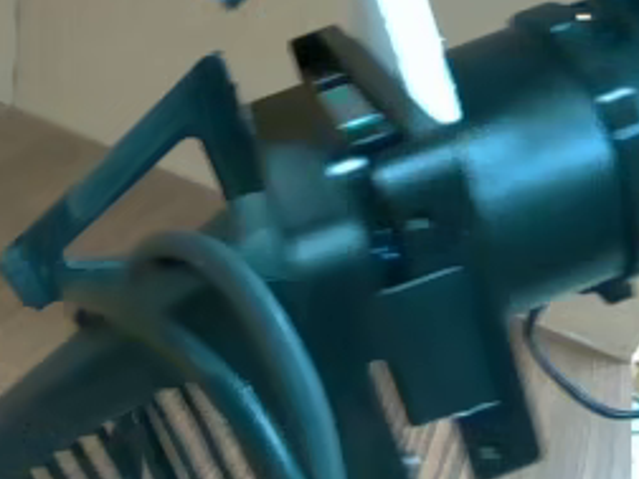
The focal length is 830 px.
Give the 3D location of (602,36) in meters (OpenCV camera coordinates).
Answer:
(0.054, -0.039, 0.155)

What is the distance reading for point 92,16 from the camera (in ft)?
2.959

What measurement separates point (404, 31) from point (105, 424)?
0.265 ft

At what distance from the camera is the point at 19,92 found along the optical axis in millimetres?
982

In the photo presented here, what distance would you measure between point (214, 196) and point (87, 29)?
9.05 inches

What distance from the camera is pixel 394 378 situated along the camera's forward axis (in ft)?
0.442

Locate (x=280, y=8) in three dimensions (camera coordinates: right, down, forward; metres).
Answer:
(-0.039, -0.232, 0.826)

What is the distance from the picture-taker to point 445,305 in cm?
13.2

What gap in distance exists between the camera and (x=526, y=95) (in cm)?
15.1

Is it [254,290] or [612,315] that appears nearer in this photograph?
[254,290]

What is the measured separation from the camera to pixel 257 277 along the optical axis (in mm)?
109

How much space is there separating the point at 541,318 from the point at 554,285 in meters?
0.747

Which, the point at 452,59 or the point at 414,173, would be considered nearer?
the point at 414,173

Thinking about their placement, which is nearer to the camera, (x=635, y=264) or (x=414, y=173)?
(x=414, y=173)

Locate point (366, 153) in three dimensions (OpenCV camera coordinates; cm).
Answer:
(0.8, -1.4, 13.1)

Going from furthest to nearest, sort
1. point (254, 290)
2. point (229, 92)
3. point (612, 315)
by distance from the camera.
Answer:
point (612, 315) → point (229, 92) → point (254, 290)

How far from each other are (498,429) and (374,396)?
31mm

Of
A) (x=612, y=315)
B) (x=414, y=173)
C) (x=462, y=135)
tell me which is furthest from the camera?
(x=612, y=315)

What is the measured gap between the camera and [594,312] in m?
0.853

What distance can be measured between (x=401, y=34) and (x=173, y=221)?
0.751 metres

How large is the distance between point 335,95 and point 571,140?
4.4cm

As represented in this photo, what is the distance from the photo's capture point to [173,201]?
2.971ft

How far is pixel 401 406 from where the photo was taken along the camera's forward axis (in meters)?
0.137
